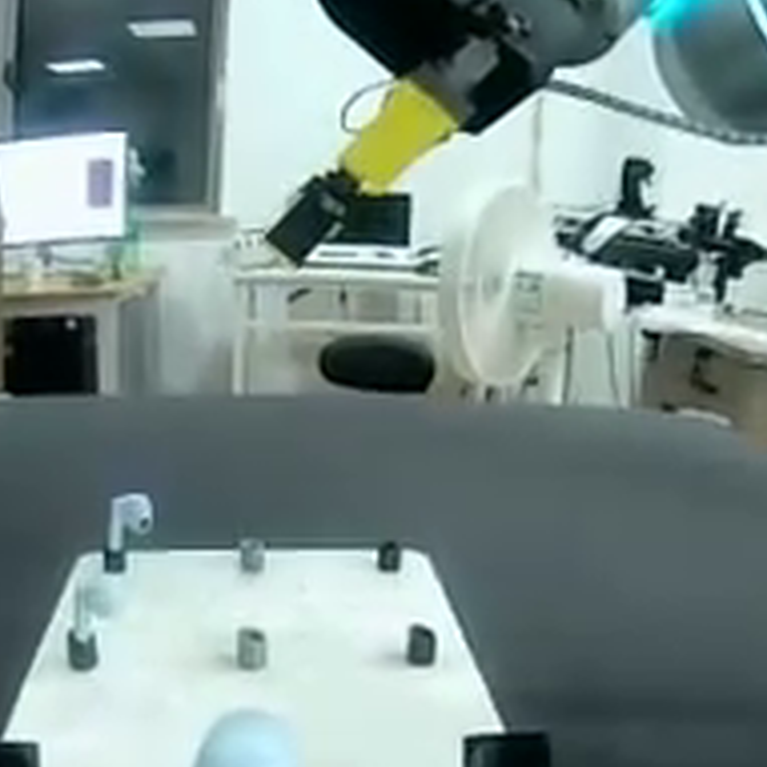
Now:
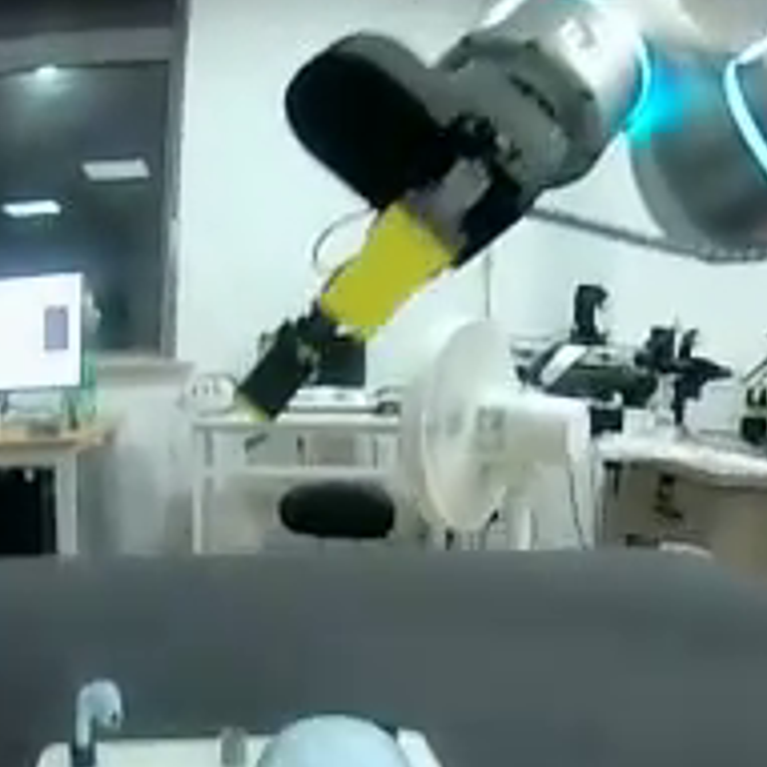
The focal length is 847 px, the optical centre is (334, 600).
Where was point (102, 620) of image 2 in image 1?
[137, 449]
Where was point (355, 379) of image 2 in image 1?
[396, 238]
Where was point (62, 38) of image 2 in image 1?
out of view
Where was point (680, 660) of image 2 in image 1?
[683, 512]
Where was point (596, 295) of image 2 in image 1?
[643, 169]
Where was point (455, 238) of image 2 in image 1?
[463, 109]
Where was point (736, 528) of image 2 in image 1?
out of view
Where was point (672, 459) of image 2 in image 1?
[709, 334]
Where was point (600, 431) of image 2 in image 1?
[639, 302]
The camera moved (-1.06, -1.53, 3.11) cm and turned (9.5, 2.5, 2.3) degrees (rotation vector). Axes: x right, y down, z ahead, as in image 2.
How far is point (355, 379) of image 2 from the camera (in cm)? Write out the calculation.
Same point in image 1: (396, 238)
Lens distortion: too large to triangulate
Estimated depth ≈ 249.3 cm
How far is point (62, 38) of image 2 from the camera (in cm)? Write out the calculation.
Same point in image 1: out of view, so can't triangulate
Estimated depth ≈ 235.1 cm
